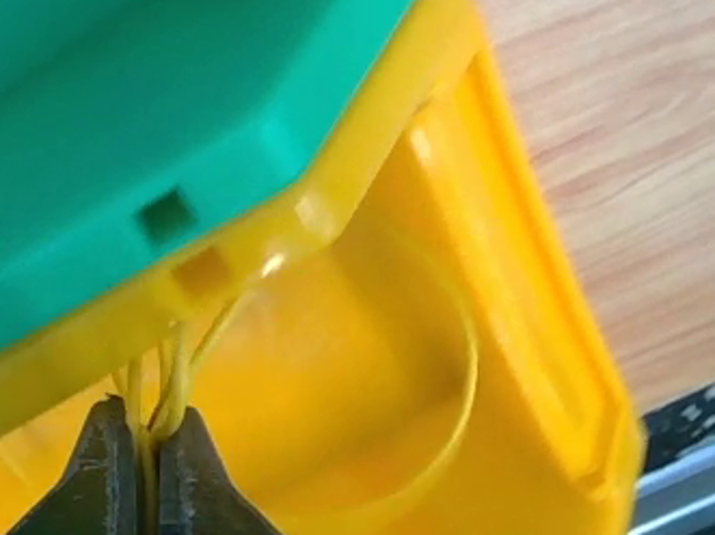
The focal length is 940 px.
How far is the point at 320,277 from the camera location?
213 mm

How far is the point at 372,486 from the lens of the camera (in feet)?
0.741

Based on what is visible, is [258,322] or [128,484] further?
[258,322]

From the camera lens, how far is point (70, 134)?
0.441 ft

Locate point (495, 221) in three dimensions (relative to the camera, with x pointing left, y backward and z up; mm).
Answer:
(-23, -172, 8)

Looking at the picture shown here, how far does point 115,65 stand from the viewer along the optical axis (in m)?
0.151

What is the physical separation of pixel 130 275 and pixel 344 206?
29 mm

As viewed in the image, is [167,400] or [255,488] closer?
[167,400]

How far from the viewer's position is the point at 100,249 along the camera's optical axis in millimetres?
111

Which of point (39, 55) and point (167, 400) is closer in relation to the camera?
point (167, 400)

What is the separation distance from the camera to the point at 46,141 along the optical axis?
0.450 ft

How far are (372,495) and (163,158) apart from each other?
0.132 metres

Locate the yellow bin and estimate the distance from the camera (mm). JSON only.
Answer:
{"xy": [523, 501], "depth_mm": 204}

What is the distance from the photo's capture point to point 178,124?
11.9cm

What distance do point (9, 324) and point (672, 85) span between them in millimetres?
158

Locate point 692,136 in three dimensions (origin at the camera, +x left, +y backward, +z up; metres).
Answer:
(-0.071, -0.225, 0.028)

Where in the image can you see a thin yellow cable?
[171, 369]

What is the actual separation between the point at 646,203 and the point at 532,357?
0.063 meters

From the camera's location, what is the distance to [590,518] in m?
0.198
